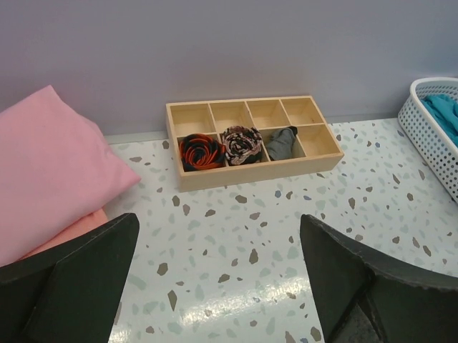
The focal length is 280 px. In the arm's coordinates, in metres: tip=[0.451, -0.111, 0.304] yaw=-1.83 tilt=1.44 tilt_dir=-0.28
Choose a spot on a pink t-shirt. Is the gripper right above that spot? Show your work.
Pink t-shirt: at (50, 164)
Spot straight below the gripper: (191, 306)
Offset right in the image ≈ -0.207 m
Offset up in the image ≈ 0.157 m
Image right, in the arm's axes = (cos(yaw), sin(yaw)) = (cos(-1.83), sin(-1.83)) = (-0.256, -0.967)
Image up, in the arm's axes = (-sin(yaw), cos(yaw)) = (0.967, -0.256)
Move = offset right · image right + offset up · image up = -0.207 · (-0.256, -0.967) + 0.157 · (0.967, -0.256) = (0.205, 0.160) m
New position = tip + move = (0.451, -0.111) + (0.205, 0.160) = (0.656, 0.049) m
Length of the move = √(0.205² + 0.160²) = 0.260 m
Lined up (within 0.02 m)? 0.260 ≥ 0.02, so no
